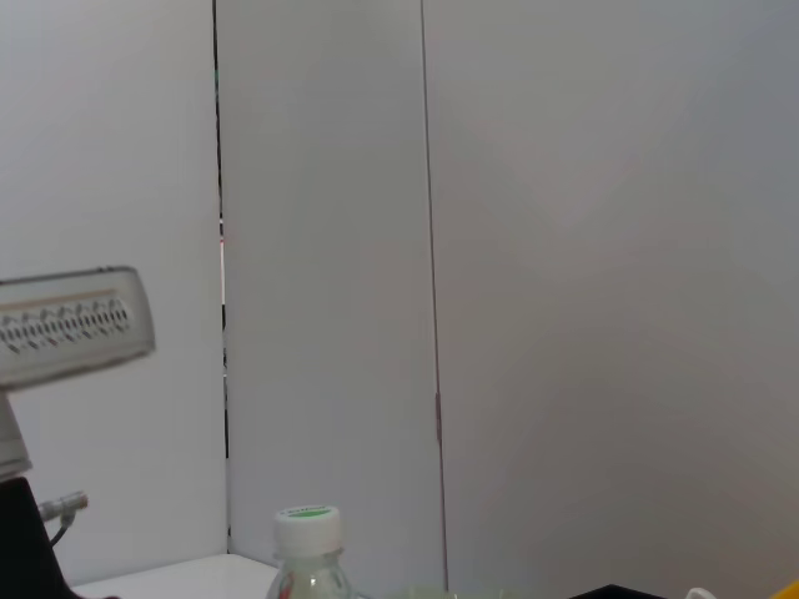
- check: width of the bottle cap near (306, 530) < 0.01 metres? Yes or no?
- No.
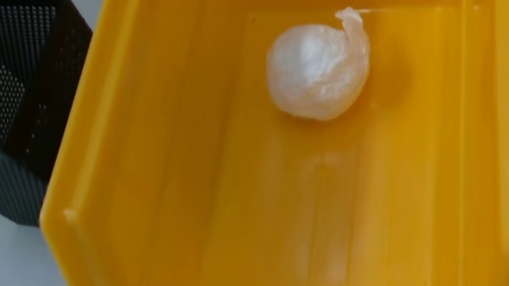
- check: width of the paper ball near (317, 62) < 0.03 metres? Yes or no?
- No.
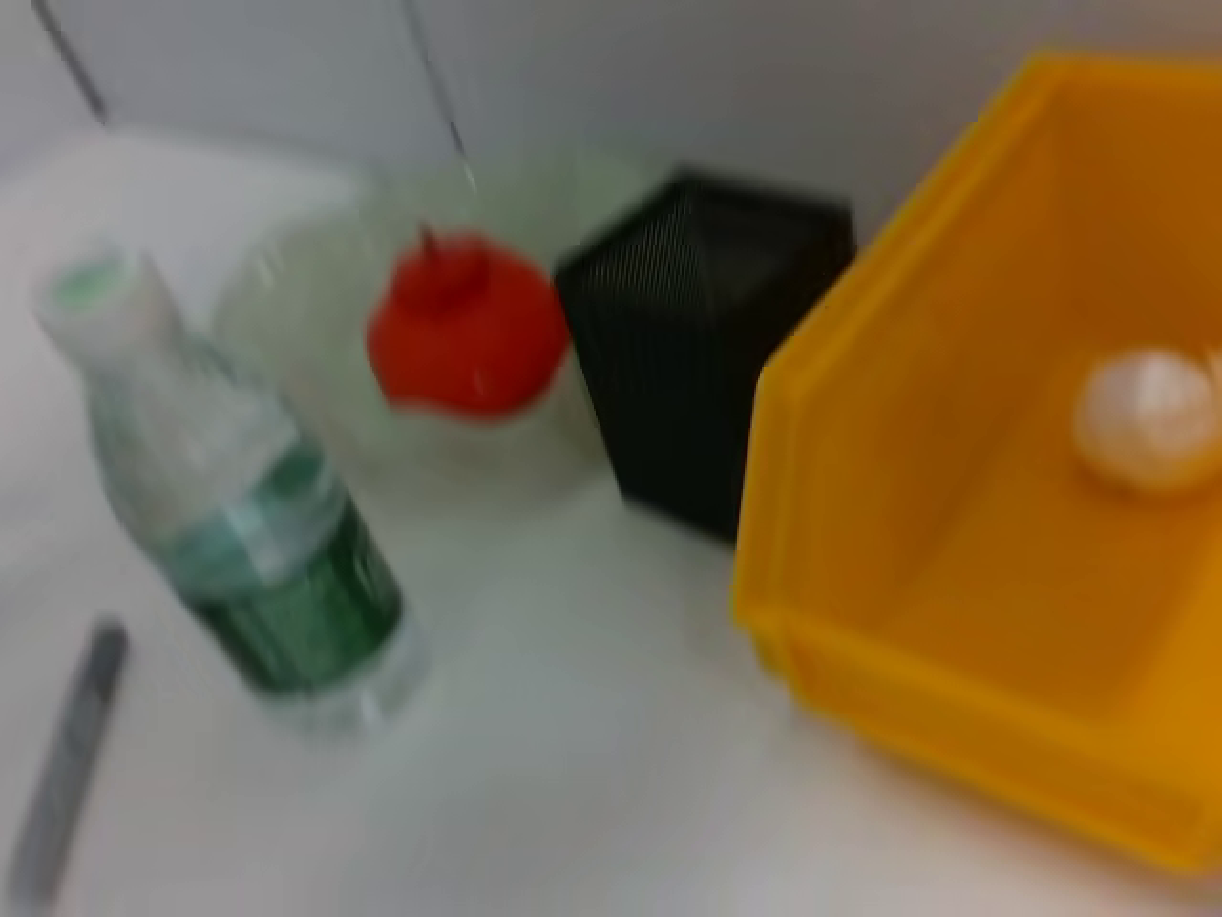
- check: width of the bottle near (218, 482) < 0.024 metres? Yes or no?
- No.
